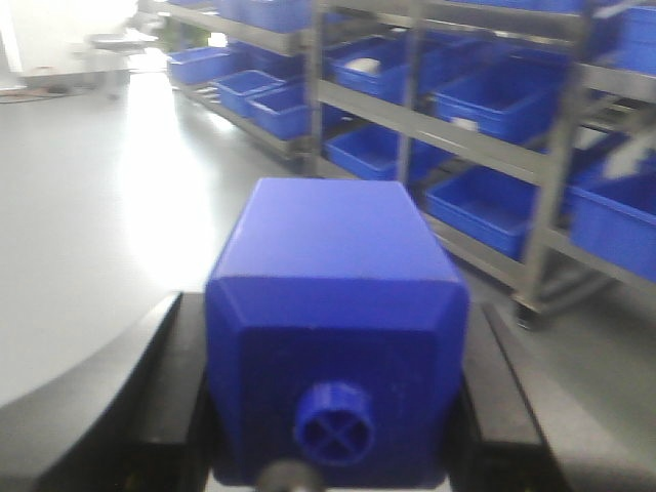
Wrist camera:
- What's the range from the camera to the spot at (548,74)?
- about 188.3 centimetres
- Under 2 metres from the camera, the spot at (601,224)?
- yes
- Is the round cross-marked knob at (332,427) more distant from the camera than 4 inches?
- no
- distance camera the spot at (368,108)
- about 218.6 centimetres
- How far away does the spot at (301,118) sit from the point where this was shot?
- about 265.9 centimetres
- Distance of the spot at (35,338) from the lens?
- about 164.9 centimetres
